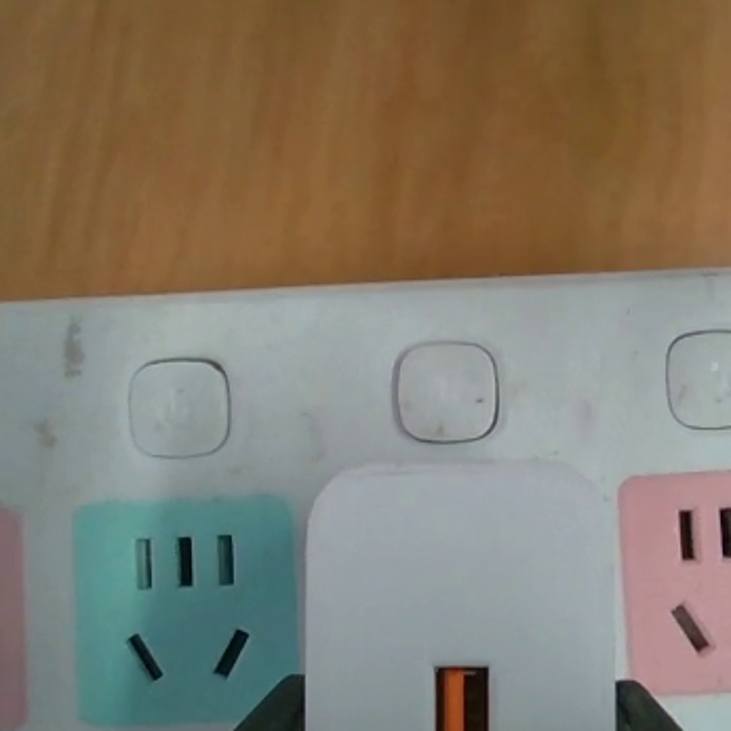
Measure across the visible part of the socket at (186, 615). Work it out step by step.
Physical size: about 3.3 cm
Endpoints: (182, 500), (190, 721)
Size in the image = sqrt((190 - 182)^2 + (721 - 500)^2) = 221 px
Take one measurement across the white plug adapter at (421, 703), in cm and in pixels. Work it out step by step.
Physical size: about 2.8 cm
Endpoints: (306, 703), (614, 703)
Size in the image = 614 - 306 = 308 px
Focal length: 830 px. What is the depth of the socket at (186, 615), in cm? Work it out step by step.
Distance from the camera = focal length * physical size / size in the image = 830 * 3.3 / 221 = 12.4 cm
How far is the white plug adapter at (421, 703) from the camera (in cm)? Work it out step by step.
Distance from the camera = focal length * physical size / size in the image = 830 * 2.8 / 308 = 7.5 cm
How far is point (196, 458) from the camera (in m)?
0.126
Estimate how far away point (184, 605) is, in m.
0.125
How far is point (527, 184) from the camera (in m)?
0.160
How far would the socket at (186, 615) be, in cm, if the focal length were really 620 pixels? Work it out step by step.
Distance from the camera = focal length * physical size / size in the image = 620 * 3.3 / 221 = 9.3 cm
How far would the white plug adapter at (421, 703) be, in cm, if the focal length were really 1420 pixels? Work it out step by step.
Distance from the camera = focal length * physical size / size in the image = 1420 * 2.8 / 308 = 12.9 cm
